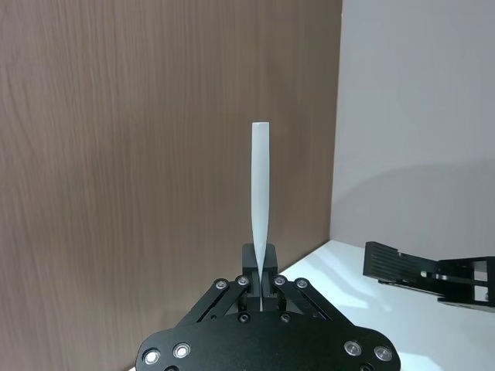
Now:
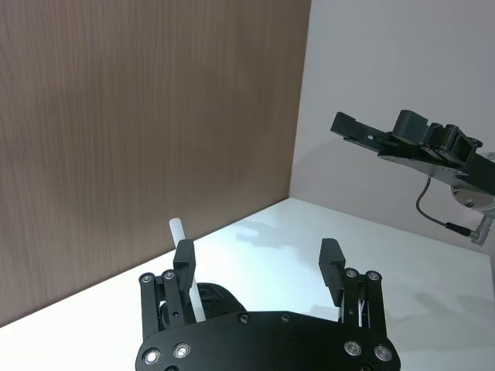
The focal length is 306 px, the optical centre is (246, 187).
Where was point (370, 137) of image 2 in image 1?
moved
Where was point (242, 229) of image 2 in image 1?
hidden
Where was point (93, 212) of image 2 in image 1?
[123, 289]
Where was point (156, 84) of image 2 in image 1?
[187, 141]
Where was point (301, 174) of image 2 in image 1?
[342, 214]
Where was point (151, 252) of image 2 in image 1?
hidden
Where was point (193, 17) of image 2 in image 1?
[223, 65]
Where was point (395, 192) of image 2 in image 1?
[456, 234]
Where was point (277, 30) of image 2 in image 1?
[309, 67]
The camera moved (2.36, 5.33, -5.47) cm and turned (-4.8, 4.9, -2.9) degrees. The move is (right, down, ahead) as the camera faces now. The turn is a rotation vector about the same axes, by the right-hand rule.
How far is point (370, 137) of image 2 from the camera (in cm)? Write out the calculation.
In image 1: it moved, so can't triangulate
Depth by eye ≈ 28.8 cm
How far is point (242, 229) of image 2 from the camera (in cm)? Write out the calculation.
In image 1: hidden, so can't triangulate
Depth by eye ≈ 69.7 cm
